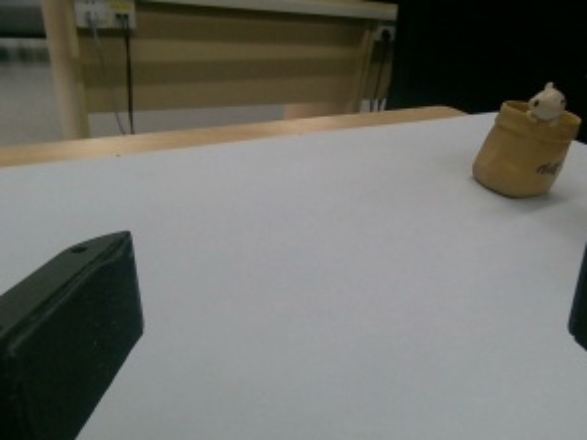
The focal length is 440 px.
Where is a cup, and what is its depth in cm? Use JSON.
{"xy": [525, 155], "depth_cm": 40.2}
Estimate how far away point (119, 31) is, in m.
1.39
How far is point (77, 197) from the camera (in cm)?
32.3
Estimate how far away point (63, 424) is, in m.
0.07
